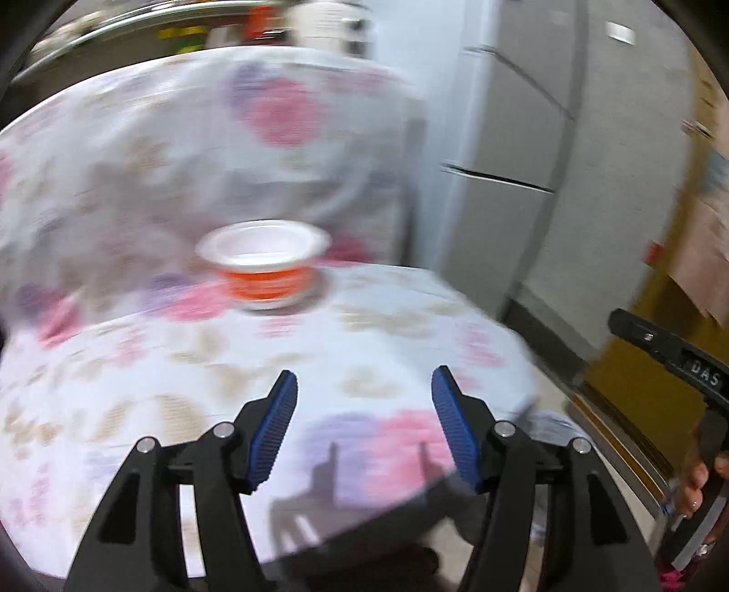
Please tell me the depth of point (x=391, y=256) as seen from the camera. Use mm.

496 mm.

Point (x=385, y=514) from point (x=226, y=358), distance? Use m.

0.201 m.

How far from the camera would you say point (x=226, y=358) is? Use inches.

9.8 in.

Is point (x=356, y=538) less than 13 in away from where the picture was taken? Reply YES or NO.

YES.

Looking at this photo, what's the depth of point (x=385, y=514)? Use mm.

155 mm.

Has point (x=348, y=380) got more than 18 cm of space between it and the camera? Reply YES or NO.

YES.

